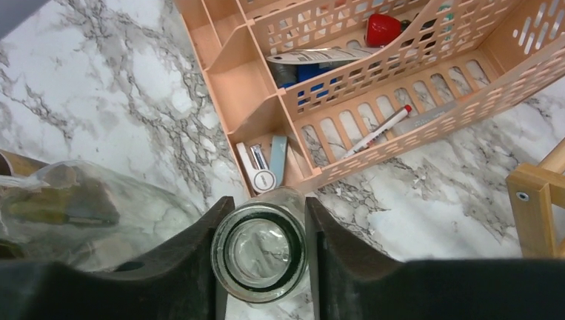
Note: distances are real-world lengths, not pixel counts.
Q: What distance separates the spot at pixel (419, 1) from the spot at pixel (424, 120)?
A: 0.155 m.
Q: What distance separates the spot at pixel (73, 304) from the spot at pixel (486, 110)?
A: 0.369 m.
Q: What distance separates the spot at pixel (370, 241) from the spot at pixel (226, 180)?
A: 0.171 m.
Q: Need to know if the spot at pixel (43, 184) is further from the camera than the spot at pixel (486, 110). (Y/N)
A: N.
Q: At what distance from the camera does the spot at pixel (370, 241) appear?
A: 0.341 m.
